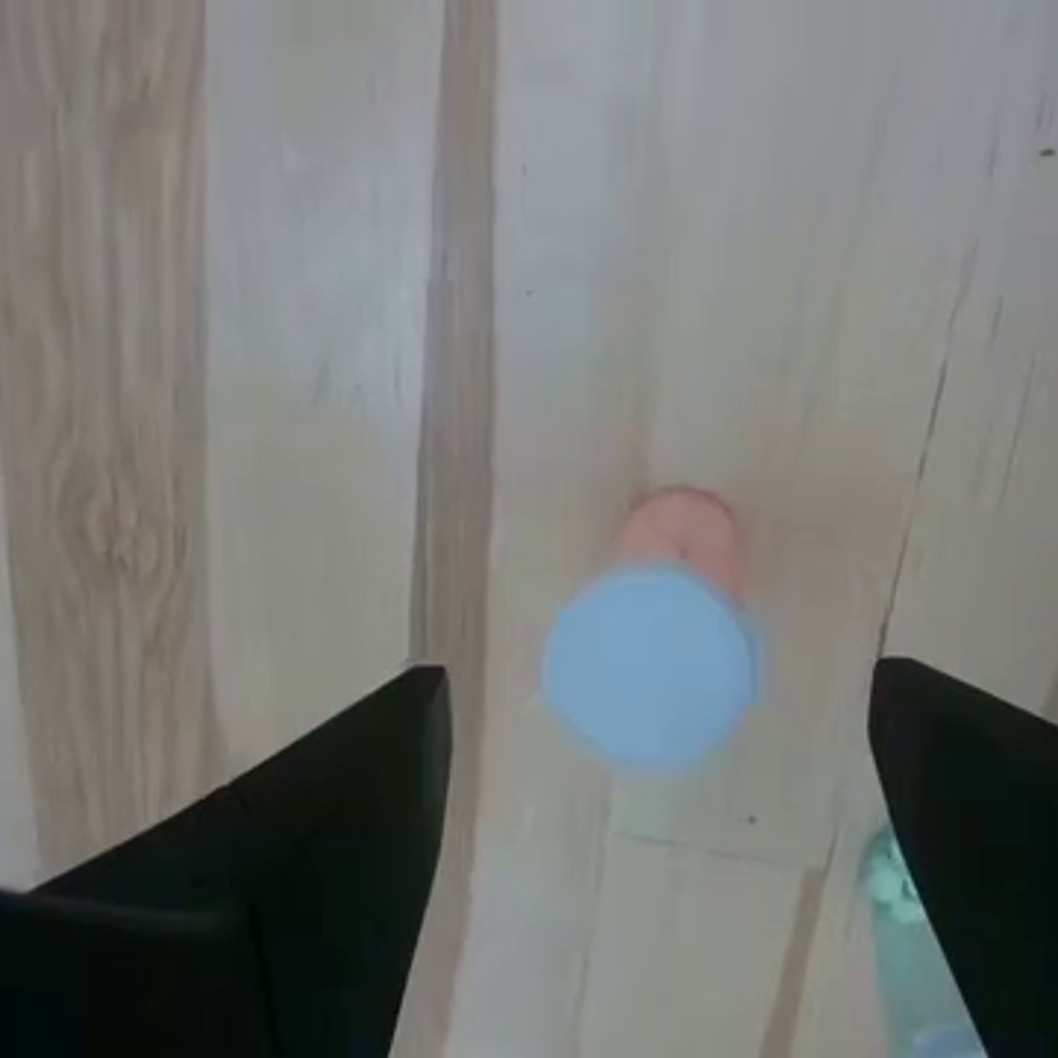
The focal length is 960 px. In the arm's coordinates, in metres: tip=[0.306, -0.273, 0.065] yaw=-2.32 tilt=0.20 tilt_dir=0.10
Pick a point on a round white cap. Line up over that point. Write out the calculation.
Round white cap: pixel (650, 653)
Where the gripper would land: (658, 684)
Error right in the image ≈ -0.001 m
Error up in the image ≈ 0.004 m
Image right, in the arm's axes = (cos(yaw), sin(yaw)) = (cos(-2.32), sin(-2.32)) = (-0.681, -0.732)
Image up, in the arm's axes = (-sin(yaw), cos(yaw)) = (0.732, -0.681)
Move = error right × image right + error up × image up = -0.001 × (-0.681, -0.732) + 0.004 × (0.732, -0.681) = (0.004, -0.002) m
Target = tip + move = (0.306, -0.273) + (0.004, -0.002) = (0.310, -0.275) m
Length of the move = √(0.004² + (-0.002)²) = 0.004 m
Lined up already (within 0.02 m)? 0.004 < 0.02, so yes
